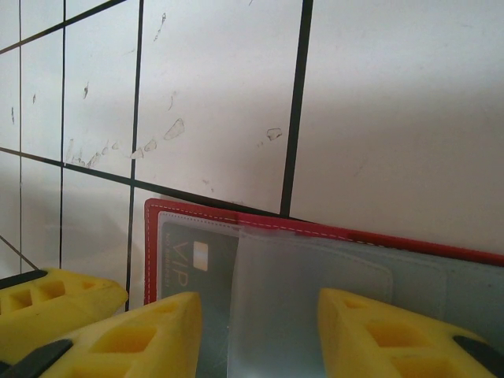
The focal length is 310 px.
1. gripper pushed 30 mm where it points... still short of the small stitched folding wallet?
A) Yes
B) No
B)
